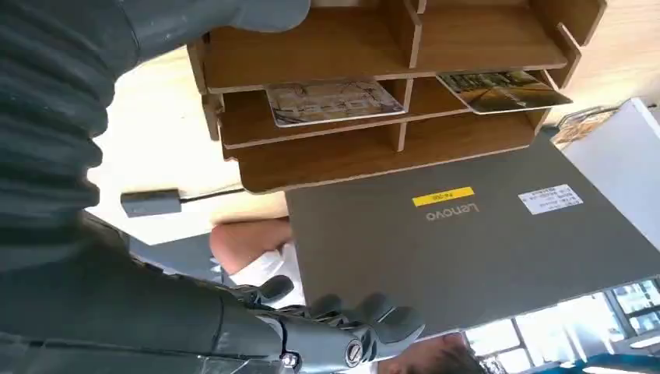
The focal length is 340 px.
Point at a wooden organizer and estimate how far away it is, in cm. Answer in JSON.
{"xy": [390, 149], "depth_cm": 21.2}
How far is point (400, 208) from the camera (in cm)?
39.4
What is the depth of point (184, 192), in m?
0.476
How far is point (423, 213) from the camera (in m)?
0.388
